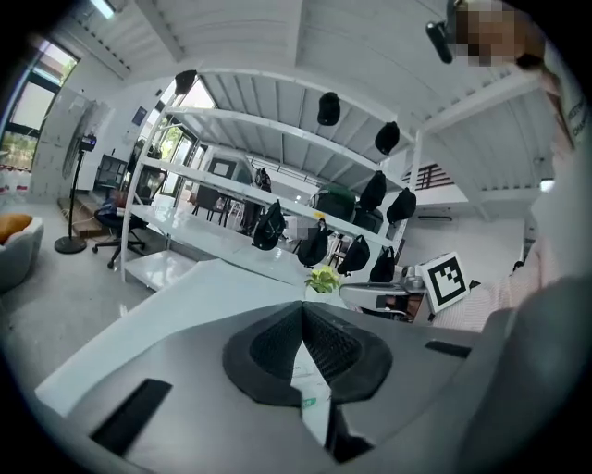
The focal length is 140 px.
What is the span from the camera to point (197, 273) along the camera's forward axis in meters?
0.410

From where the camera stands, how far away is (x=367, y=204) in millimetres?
759

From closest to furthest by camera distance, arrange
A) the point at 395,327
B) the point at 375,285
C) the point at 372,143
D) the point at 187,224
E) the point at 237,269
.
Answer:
the point at 395,327
the point at 375,285
the point at 237,269
the point at 187,224
the point at 372,143

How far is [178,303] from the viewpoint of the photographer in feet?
0.839

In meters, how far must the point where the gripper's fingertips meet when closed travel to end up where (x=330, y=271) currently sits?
0.420

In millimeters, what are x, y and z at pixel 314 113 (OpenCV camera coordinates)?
(134, -1030, 951)

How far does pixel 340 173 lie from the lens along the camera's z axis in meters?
1.054

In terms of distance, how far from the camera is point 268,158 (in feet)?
4.036

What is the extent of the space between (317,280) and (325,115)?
2.974ft

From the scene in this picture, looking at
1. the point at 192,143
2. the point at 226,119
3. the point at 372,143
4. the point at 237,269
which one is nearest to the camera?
the point at 237,269

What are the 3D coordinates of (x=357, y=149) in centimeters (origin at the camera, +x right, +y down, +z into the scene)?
(60.1, -88.5, 124.1)

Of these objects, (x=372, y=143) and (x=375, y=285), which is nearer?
(x=375, y=285)

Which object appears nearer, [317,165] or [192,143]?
[317,165]

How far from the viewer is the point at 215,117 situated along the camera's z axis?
0.658 m

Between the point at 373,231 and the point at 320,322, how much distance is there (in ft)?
3.637

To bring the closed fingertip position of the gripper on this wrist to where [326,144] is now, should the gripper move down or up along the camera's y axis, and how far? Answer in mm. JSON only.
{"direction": "up", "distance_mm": 582}

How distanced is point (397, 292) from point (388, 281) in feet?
2.609

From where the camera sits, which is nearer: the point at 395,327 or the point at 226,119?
the point at 395,327

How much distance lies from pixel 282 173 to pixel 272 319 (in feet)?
17.096

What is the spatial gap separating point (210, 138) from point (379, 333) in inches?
66.49

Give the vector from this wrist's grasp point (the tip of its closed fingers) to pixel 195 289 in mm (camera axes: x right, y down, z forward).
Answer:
(-308, 103, 226)

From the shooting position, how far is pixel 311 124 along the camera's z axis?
1112 mm

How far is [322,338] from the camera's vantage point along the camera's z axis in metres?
0.082

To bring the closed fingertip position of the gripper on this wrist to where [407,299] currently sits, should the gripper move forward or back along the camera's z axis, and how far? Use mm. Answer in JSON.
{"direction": "forward", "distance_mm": 44}

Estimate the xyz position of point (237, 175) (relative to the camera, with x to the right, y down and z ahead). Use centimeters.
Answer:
(-43.1, -41.9, 88.4)

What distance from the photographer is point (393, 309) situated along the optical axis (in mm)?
160

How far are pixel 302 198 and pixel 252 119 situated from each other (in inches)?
168.43
